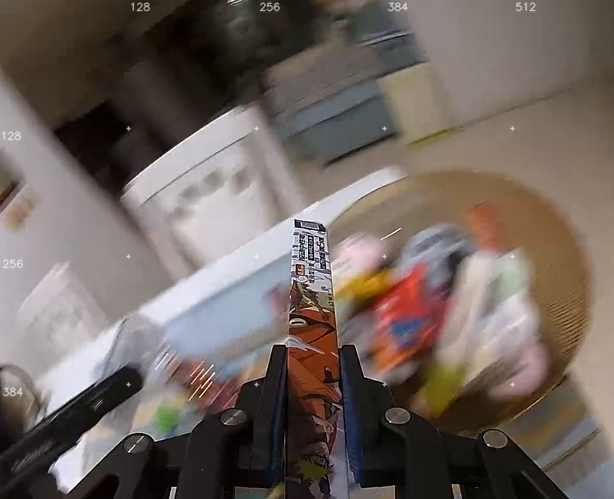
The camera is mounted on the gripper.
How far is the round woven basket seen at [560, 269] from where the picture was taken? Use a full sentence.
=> In camera coordinates, the round woven basket seen at [560, 269] has a depth of 0.20 metres.
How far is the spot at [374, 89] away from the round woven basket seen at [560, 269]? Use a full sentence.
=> The Euclidean distance from the spot at [374, 89] to the round woven basket seen at [560, 269] measures 1.91 metres.
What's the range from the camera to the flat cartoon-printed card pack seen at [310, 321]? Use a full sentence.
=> The flat cartoon-printed card pack seen at [310, 321] is at a depth of 0.12 metres.
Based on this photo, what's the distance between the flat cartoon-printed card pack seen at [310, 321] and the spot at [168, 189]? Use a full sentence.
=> A string stretched from the flat cartoon-printed card pack seen at [310, 321] to the spot at [168, 189] would measure 0.65 metres.
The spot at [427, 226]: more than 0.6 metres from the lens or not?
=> no
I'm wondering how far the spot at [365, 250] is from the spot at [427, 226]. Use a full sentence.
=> The estimated distance from the spot at [365, 250] to the spot at [427, 226] is 0.07 metres.
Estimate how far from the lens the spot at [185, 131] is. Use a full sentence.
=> The photo places the spot at [185, 131] at a depth of 3.65 metres.
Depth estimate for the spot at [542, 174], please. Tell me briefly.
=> The camera depth at the spot at [542, 174] is 1.23 metres.
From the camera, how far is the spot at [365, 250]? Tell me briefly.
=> The spot at [365, 250] sits 0.30 metres from the camera.
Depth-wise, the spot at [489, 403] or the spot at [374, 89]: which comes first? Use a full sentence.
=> Out of the spot at [489, 403] and the spot at [374, 89], closest to the camera is the spot at [489, 403].
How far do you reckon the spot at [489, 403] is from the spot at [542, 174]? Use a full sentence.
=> The Euclidean distance from the spot at [489, 403] to the spot at [542, 174] measures 1.56 metres.
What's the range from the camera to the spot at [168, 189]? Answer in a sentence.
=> The distance from the camera to the spot at [168, 189] comes out to 0.66 metres.
